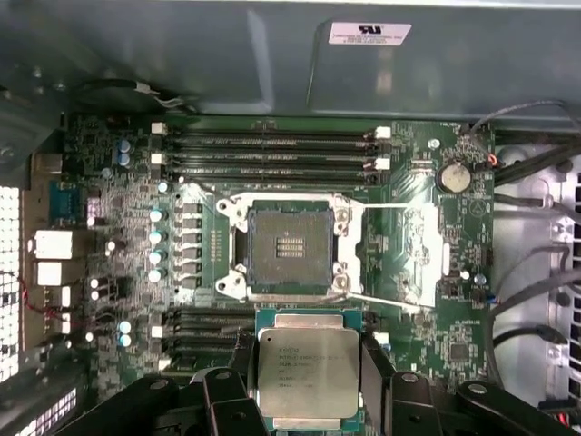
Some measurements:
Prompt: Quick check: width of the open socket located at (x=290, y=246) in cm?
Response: approx. 8.6 centimetres

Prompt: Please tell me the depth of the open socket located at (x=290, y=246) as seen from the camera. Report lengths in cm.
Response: approx. 25.1 centimetres

